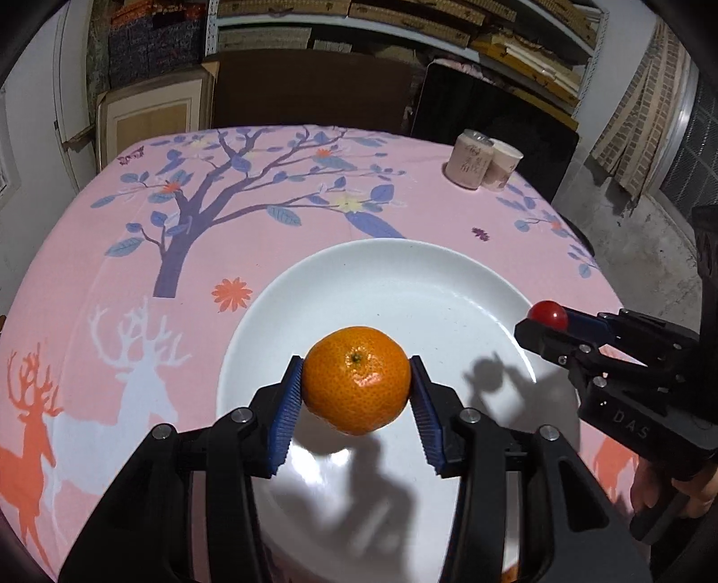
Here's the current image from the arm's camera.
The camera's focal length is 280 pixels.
How far back from the lens is the point at (384, 406)? Answer: 93 mm
Of the point at (231, 376) and the point at (258, 181), is the latter farther from the camera? Answer: yes
How far does the point at (384, 406) sit from the point at (194, 252)? Answer: 219 mm
How far is the point at (558, 231) from where the picture was taken? Answer: 389 mm
Give the depth of the point at (194, 252) relative to the camera. Answer: 221 mm
Depth estimate for the point at (530, 256), please. Answer: 322 mm
distance from camera to the point at (150, 240)? Answer: 218 mm
How far does the point at (258, 181) sit from the point at (150, 240)? Answer: 152 mm
